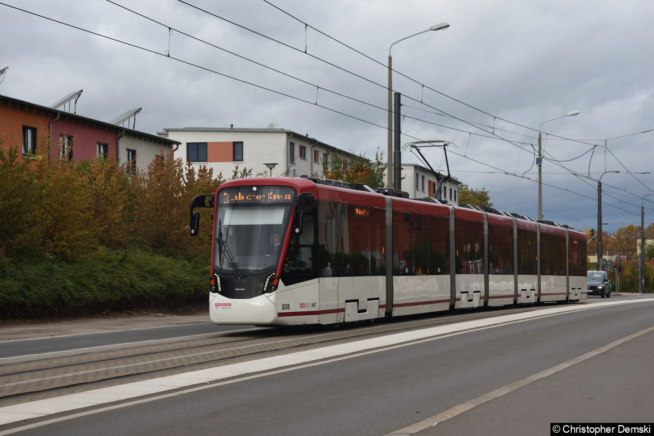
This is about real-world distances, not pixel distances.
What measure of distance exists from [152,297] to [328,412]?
60.7ft

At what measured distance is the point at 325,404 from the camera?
8086mm

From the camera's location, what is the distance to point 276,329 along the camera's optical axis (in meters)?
17.6

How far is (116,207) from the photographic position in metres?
25.8

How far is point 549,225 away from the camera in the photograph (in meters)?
33.2

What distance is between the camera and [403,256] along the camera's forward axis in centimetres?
1989

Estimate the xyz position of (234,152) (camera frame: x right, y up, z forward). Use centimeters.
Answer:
(-685, 483, 5841)

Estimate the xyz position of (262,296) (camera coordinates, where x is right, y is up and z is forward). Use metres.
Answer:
(-1.24, -1.51, 15.17)

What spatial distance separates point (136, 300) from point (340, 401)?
17490 millimetres

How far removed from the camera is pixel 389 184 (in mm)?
25953

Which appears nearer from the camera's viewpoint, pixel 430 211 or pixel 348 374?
pixel 348 374

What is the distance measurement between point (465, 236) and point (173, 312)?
9.86 m

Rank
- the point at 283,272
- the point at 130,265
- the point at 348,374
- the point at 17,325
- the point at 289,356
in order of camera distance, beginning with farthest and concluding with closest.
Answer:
1. the point at 130,265
2. the point at 17,325
3. the point at 283,272
4. the point at 289,356
5. the point at 348,374

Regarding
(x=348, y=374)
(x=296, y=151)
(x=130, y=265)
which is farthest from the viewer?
(x=296, y=151)

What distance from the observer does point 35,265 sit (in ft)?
70.5

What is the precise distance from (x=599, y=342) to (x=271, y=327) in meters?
7.33

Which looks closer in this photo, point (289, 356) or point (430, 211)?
point (289, 356)

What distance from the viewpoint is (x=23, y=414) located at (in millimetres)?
7570

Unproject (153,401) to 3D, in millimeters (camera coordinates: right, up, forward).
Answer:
(-1809, -1917, 8227)

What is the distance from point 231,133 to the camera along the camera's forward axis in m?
58.5

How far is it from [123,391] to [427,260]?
44.1ft

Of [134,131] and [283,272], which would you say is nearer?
[283,272]

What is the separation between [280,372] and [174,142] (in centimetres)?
3688
